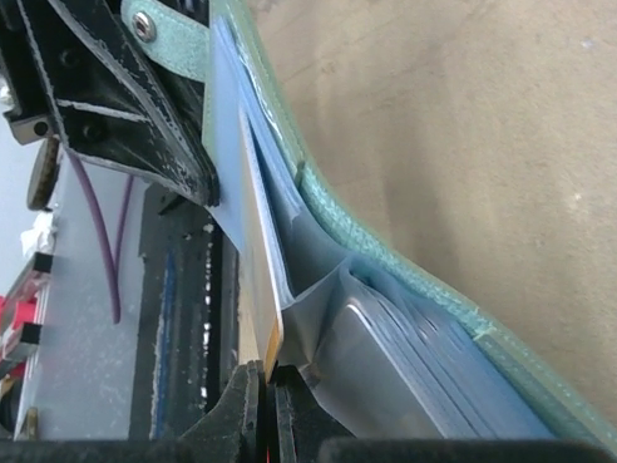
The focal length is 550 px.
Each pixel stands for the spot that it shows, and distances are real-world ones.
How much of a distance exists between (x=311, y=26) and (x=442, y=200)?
0.554 ft

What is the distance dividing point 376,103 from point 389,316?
0.15 metres

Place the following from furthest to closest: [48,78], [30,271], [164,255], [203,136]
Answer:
1. [30,271]
2. [164,255]
3. [48,78]
4. [203,136]

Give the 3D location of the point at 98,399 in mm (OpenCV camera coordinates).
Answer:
(-187, 149, 466)

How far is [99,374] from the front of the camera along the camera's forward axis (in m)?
0.48

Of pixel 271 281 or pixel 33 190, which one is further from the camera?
pixel 33 190

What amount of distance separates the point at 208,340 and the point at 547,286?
0.724ft

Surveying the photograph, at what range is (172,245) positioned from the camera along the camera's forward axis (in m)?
0.41

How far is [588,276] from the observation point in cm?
15.7

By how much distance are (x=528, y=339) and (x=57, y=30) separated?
0.635 feet

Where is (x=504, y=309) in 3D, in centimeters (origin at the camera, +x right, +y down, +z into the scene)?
(6.2, 2.5, 17.6)

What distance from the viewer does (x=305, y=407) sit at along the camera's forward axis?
10.2 centimetres

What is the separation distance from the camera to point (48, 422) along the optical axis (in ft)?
1.95

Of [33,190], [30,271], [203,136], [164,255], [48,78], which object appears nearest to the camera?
[203,136]

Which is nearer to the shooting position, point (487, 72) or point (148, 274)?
point (487, 72)

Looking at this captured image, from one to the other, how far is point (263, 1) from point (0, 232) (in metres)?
2.64

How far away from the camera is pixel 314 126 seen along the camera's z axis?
298mm

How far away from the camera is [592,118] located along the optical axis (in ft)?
0.55

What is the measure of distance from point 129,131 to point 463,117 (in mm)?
128

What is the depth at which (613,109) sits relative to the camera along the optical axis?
164 millimetres

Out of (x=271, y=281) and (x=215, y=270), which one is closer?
(x=271, y=281)

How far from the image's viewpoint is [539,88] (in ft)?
0.61

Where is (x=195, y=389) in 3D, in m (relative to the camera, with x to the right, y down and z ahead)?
(-0.071, 0.098, 0.330)
